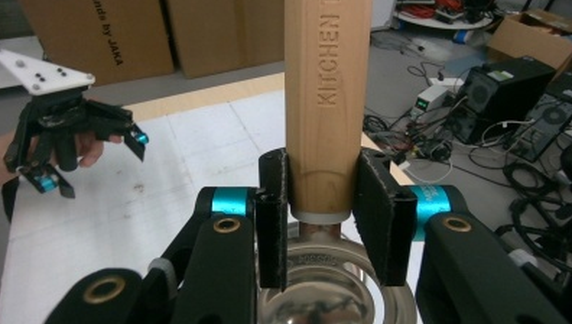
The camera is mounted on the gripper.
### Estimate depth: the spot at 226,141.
58 centimetres

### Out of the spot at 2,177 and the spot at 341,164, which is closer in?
The spot at 341,164

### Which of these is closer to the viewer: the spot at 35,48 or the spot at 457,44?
The spot at 35,48

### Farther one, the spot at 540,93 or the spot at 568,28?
The spot at 568,28

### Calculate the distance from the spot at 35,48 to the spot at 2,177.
227 centimetres

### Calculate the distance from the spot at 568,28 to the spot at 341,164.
281 centimetres

